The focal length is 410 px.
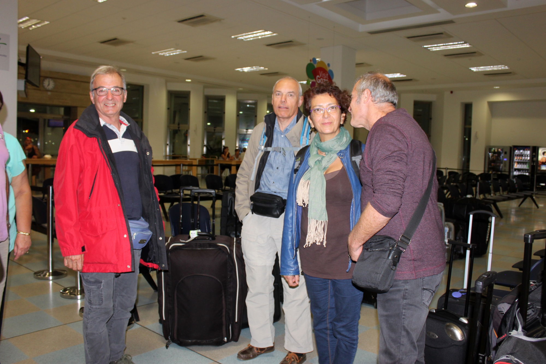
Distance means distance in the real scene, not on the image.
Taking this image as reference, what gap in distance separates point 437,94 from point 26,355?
1783 cm

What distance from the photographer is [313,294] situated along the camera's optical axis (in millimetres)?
1943

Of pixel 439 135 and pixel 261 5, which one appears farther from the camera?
pixel 439 135

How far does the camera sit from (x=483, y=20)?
7.67 meters

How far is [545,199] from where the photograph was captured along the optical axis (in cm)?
1374

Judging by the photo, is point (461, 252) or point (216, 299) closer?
point (216, 299)

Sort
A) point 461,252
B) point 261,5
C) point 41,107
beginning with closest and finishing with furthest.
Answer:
point 461,252 → point 261,5 → point 41,107

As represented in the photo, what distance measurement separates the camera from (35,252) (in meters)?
4.95

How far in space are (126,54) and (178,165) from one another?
416 cm

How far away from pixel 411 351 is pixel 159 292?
1608mm

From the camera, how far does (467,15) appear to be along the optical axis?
7.40 m

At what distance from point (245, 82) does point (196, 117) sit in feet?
8.32

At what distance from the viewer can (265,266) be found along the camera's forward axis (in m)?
2.44

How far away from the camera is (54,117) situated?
14.1 metres

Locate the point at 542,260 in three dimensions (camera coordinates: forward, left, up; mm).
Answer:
(2420, -1588, -466)

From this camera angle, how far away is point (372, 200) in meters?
1.48

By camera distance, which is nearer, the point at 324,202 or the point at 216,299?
the point at 324,202

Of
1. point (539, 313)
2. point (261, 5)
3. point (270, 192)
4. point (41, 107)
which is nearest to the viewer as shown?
point (539, 313)

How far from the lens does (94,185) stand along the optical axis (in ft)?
6.60

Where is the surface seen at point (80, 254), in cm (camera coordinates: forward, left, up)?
(196, 92, -35)

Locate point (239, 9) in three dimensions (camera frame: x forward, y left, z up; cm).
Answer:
(754, 61, 316)

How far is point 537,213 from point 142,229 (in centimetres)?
1056

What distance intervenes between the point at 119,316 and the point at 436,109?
17808mm
